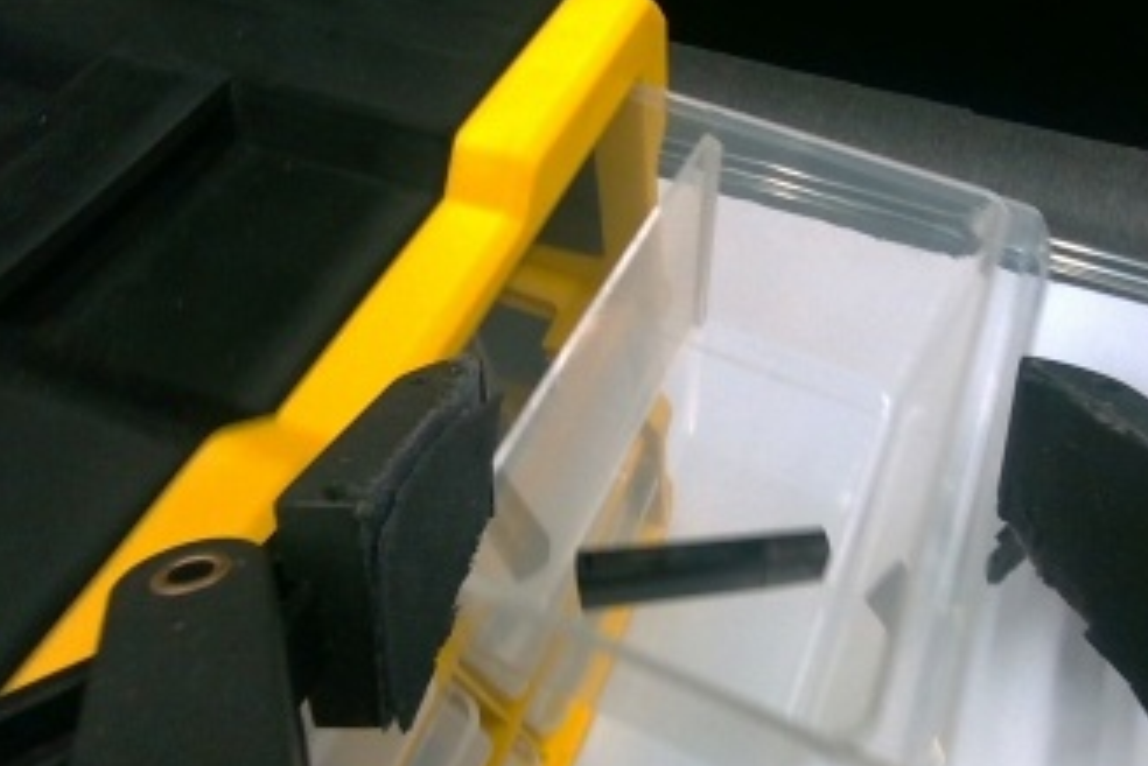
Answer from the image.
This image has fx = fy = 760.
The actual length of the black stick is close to 62 millimeters.
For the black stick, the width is 14 millimeters.
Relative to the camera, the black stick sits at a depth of 189 millimeters.
